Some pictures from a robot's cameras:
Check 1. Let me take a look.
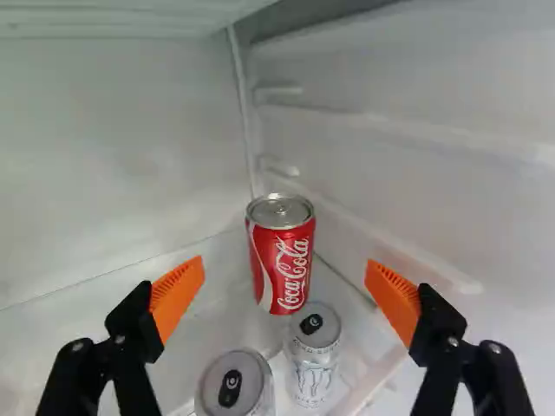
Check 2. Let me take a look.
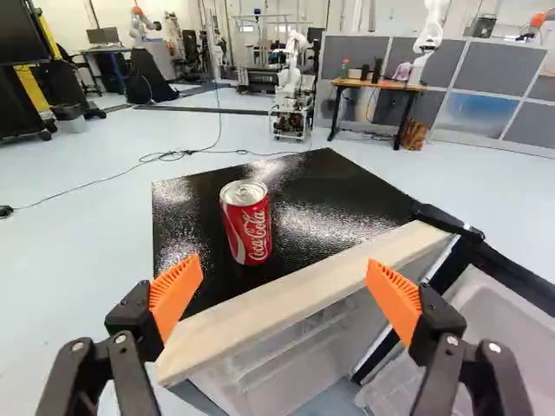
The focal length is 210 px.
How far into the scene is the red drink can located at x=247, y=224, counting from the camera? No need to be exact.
roughly 235 mm

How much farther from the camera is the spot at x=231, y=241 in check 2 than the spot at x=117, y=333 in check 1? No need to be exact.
166 mm

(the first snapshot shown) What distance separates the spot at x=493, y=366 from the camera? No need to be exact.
roughly 89 mm

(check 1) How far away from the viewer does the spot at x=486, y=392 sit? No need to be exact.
roughly 89 mm

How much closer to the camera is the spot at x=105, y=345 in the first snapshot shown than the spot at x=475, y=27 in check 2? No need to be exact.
2240 mm

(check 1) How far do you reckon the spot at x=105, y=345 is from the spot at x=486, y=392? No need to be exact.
roughly 182 mm

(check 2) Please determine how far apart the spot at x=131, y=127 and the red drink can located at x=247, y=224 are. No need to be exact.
roughly 4157 mm

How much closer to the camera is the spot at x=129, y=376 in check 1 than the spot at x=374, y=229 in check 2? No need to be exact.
260 mm

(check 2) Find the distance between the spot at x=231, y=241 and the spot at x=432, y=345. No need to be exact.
roughly 218 mm

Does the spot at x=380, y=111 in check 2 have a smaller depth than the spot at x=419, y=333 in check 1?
no

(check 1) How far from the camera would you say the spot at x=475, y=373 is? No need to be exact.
roughly 98 mm

